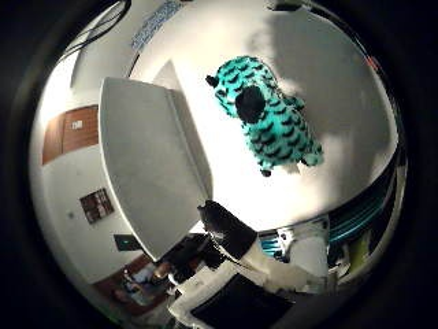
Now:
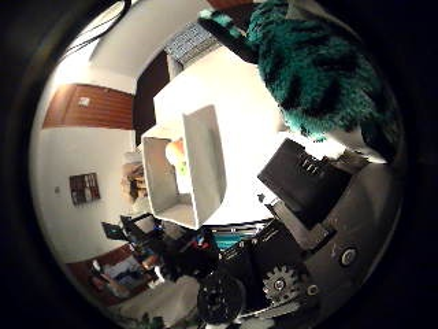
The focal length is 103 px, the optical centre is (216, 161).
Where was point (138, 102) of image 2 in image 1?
hidden
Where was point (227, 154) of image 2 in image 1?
[200, 117]
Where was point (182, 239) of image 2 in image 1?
[194, 241]
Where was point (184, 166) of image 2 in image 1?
hidden
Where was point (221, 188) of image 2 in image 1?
[204, 180]
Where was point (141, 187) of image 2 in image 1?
hidden
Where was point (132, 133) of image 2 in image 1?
hidden
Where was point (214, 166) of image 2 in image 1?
[182, 145]
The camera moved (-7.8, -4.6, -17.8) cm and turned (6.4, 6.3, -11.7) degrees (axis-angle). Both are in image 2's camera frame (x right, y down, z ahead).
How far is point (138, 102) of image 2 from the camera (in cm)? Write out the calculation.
In image 1: hidden, so can't triangulate
Estimated depth ~ 224.0 cm
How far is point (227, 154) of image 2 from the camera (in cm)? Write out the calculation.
In image 1: (200, 117)
Lens distortion: small
With the camera's turn undone = (200, 117) rotated by (-6.4, -6.3, 11.7) degrees = (197, 126)
Parallax in x = 197 - 227 = -30 px
Pixels from centre = 197 - 216 = -19 px
Depth = (focal length * move right - pixels from centre * move ahead) / parallax = (103 * (-7.8) - (-19) * (-17.8)) / (-30) = (-803.4 - 338.2) / (-30) = -1141.6 / (-30) = 38.1 cm
